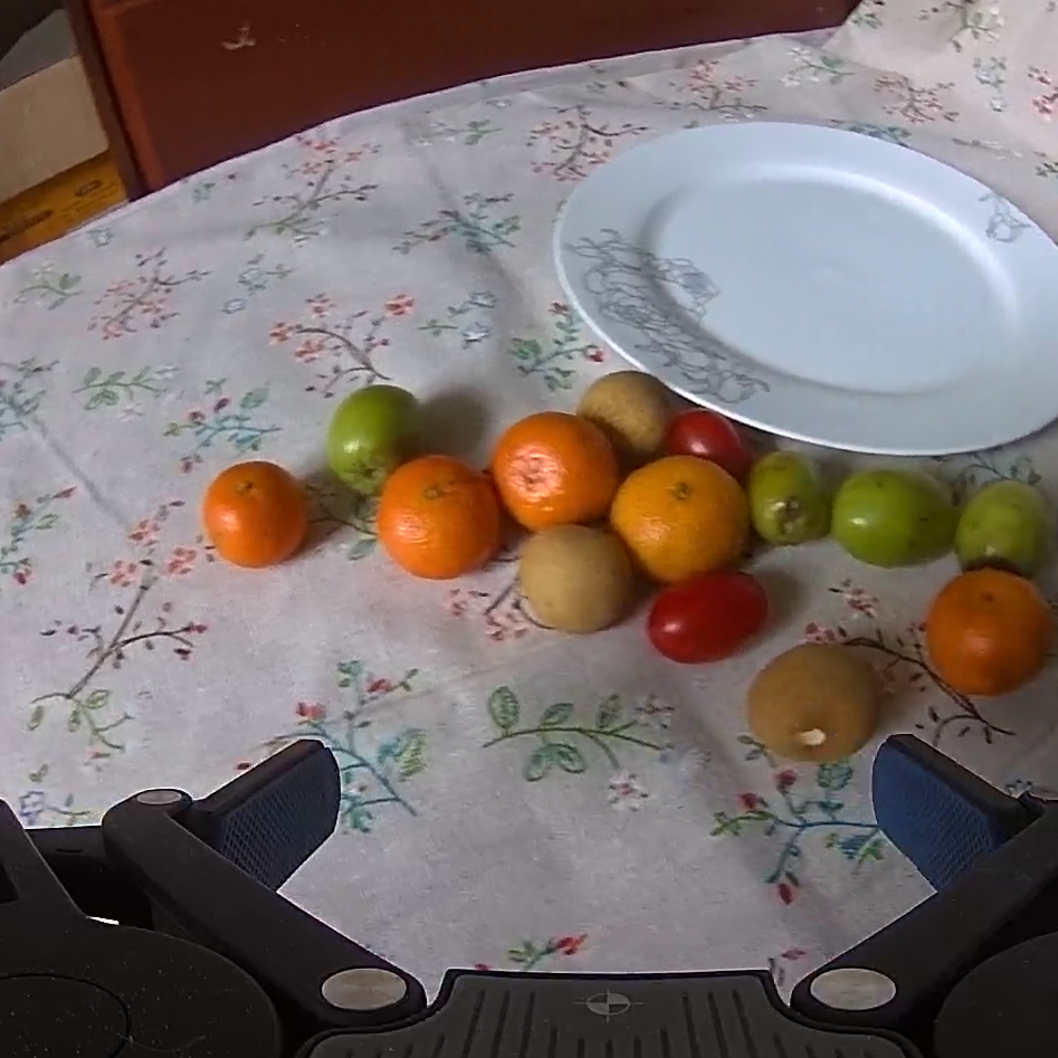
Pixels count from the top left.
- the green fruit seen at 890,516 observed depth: 21.0 cm
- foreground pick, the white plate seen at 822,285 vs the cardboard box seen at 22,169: the white plate
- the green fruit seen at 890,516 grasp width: 2.5 cm
